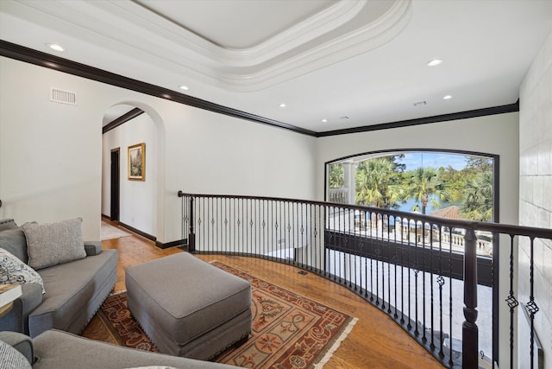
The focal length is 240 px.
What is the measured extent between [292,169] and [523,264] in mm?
4765

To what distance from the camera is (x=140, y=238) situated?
16.3 feet

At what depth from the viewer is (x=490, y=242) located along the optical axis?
5.44m

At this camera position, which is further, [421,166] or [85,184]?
[421,166]

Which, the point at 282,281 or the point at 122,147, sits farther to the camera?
the point at 122,147

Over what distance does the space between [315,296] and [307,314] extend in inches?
14.8

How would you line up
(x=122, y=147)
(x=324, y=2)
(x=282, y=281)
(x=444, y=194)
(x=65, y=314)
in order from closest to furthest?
(x=65, y=314) < (x=324, y=2) < (x=282, y=281) < (x=122, y=147) < (x=444, y=194)

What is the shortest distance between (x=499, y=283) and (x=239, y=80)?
5798 mm

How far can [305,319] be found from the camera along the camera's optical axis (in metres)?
2.25

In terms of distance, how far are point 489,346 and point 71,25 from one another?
9634 mm

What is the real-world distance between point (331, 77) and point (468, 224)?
8.42 ft

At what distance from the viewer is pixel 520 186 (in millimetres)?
3664

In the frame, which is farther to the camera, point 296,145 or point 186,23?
point 296,145

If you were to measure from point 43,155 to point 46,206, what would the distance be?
0.65 meters

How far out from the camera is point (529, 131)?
10.3 ft

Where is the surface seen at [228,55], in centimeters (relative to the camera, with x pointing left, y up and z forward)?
(65, 179, 338)

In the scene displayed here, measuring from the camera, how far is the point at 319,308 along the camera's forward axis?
7.95 ft

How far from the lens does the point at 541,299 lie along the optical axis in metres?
2.46

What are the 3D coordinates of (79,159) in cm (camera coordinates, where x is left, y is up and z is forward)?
(266, 34, 329)

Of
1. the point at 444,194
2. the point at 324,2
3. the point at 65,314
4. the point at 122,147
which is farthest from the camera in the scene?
the point at 444,194

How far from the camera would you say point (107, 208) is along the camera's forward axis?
23.3 ft

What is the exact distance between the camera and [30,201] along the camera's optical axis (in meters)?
2.93

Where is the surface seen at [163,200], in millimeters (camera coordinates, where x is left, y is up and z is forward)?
(1948, -284, 4203)
